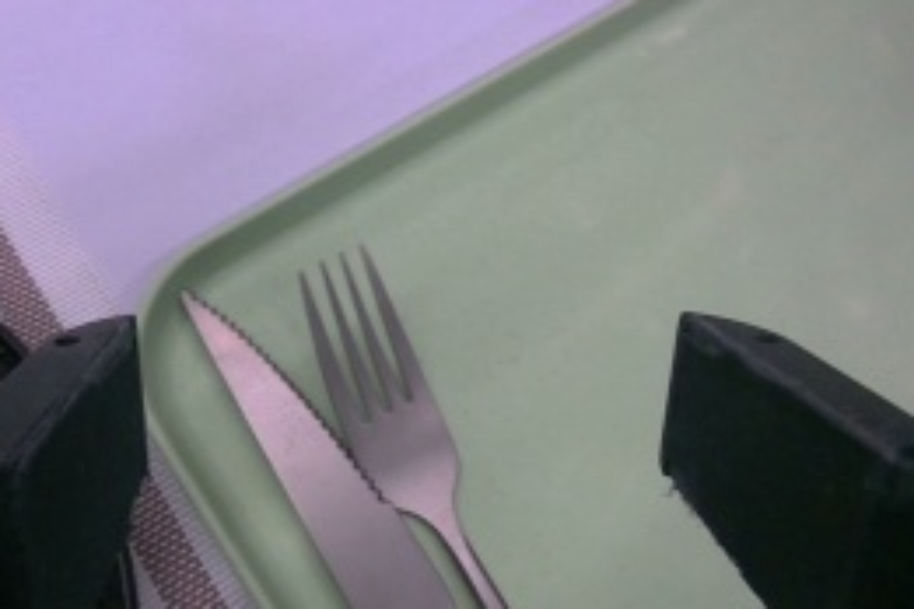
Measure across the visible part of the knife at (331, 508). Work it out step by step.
Real size ≈ 1.7 cm
Opposite edges: (306, 523), (370, 486)
Size in the image = √((370 - 306)² + (523 - 486)²) = 74 px
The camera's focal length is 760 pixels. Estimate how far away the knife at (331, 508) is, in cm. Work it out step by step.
Distance = focal length · real size / size in the image = 760 · 1.7 / 74 = 17.5 cm
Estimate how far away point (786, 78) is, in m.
0.242
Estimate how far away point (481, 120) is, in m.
0.227
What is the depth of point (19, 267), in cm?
20.1
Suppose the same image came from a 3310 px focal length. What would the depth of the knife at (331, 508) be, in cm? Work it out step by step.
Distance = focal length · real size / size in the image = 3310 · 1.7 / 74 = 76.0 cm
